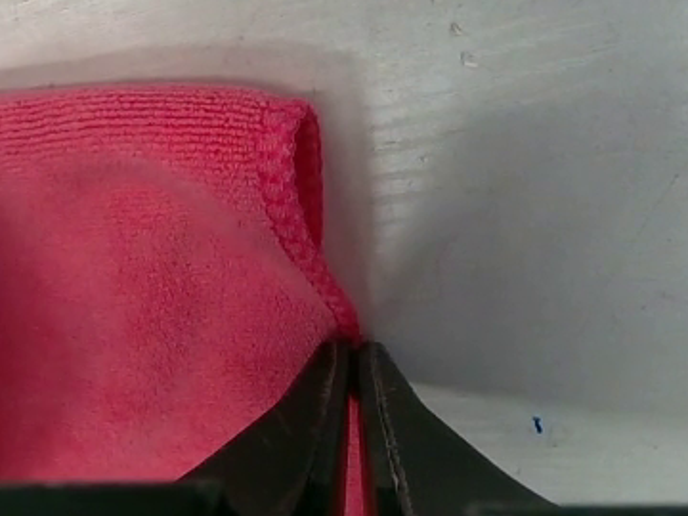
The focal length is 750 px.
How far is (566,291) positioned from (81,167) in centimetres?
8.9

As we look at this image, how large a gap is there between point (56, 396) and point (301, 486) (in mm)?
111

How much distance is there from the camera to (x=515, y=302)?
0.438ft

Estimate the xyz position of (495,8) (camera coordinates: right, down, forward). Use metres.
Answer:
(0.023, -0.037, 0.111)

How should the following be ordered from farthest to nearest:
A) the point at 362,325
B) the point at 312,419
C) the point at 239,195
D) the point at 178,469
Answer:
1. the point at 178,469
2. the point at 362,325
3. the point at 239,195
4. the point at 312,419

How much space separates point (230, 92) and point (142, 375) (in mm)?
66

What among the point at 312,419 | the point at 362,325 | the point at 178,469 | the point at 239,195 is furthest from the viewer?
the point at 178,469

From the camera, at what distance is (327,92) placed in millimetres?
126

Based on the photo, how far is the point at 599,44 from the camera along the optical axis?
0.109 meters

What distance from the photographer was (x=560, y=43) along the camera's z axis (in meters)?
0.111

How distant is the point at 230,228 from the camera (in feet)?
0.438

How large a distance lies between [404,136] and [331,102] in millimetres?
14

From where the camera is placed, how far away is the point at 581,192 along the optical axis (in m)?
0.120

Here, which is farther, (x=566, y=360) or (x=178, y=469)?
(x=178, y=469)

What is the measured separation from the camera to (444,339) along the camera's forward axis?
5.59 inches

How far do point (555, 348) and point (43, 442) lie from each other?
0.395 ft

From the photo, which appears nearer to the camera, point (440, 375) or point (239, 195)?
point (239, 195)

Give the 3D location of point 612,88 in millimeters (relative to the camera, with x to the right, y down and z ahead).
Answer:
(40, -25, 111)

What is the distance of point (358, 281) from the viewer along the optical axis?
0.142 m

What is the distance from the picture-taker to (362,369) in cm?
12.8

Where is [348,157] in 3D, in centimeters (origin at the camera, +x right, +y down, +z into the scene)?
(0.1, -1.7, 13.0)

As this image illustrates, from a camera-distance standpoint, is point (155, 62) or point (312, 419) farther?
point (155, 62)
